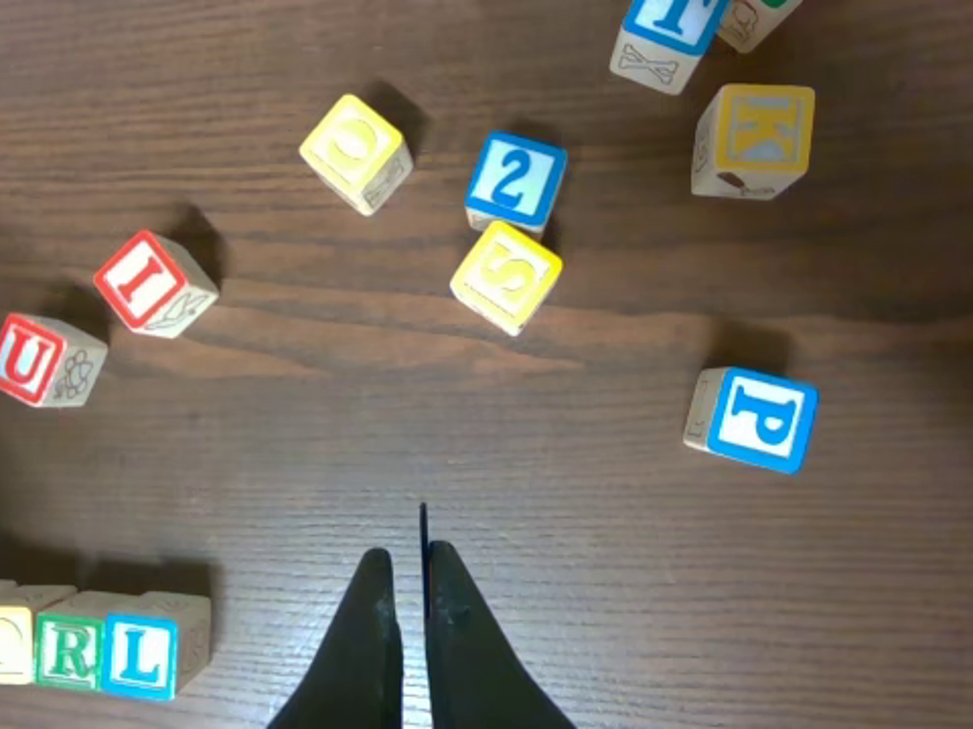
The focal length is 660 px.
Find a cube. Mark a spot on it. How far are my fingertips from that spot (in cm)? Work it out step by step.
Where the fingertips would meet: at (391, 602), depth ~ 9.5 cm
Cube: at (753, 412), depth ~ 21.6 cm
Ahead = object depth - fingertip depth = 21.6 - 9.5 = 12.1 cm
Right of the fingertips ~ 11.9 cm
Down from the fingertips ~ -1.8 cm
Distance = sqrt(ahead**2 + right**2 + down**2) = sqrt(12.1**2 + 11.9**2 + (-1.8)**2) = 17.1 cm
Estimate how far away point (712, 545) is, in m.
0.244
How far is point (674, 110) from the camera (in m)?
0.255
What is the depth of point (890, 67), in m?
0.243
